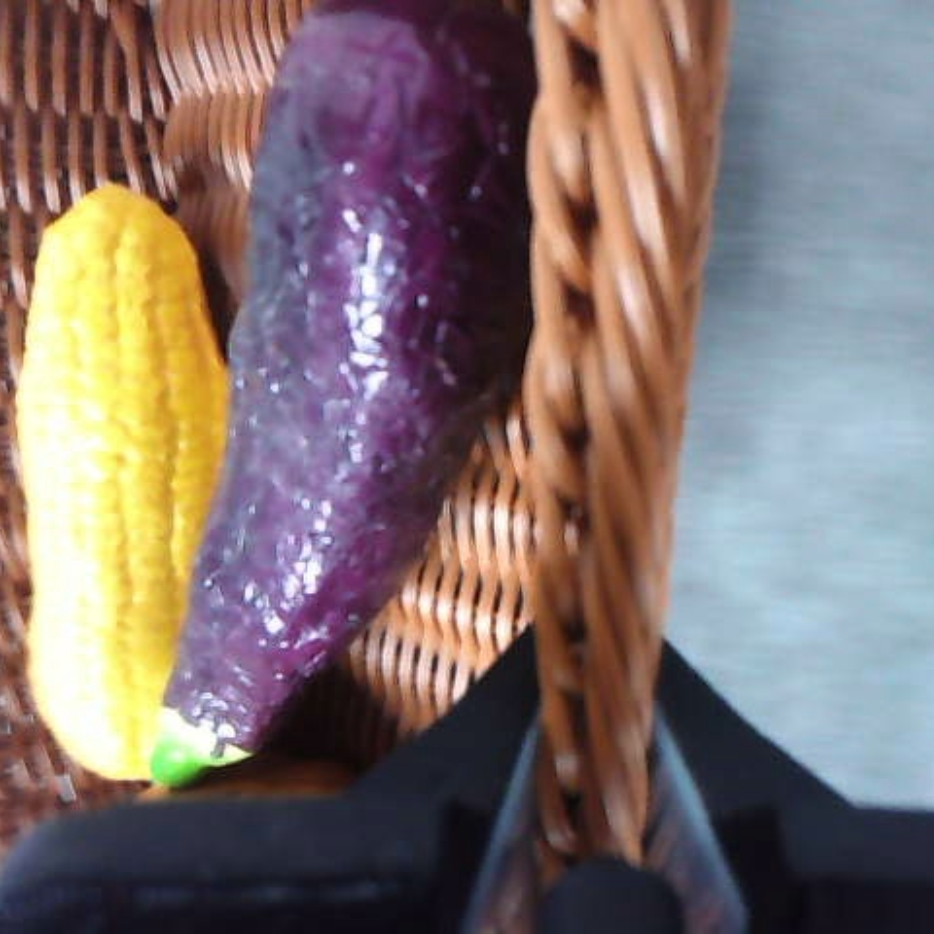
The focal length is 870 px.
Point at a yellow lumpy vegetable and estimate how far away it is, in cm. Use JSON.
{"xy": [123, 390], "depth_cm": 17.0}
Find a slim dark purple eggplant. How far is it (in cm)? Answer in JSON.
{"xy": [378, 341], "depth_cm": 12.5}
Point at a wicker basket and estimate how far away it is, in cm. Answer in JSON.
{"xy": [88, 92], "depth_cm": 19.6}
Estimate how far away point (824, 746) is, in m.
0.188
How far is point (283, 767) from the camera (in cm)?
19.0
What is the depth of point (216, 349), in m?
0.185
